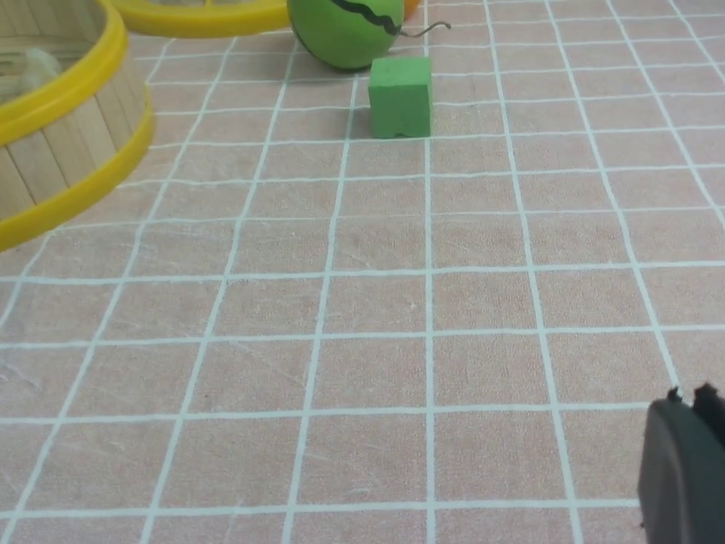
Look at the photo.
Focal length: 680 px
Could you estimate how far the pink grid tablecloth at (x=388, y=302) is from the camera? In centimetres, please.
roughly 31.5 cm

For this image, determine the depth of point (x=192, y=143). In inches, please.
roughly 17.0 in

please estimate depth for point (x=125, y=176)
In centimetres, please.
roughly 40.9 cm

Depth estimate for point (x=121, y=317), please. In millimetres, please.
roughly 324 mm

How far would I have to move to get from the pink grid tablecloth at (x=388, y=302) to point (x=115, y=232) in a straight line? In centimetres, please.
roughly 15.5 cm

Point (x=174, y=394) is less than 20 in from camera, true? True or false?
true

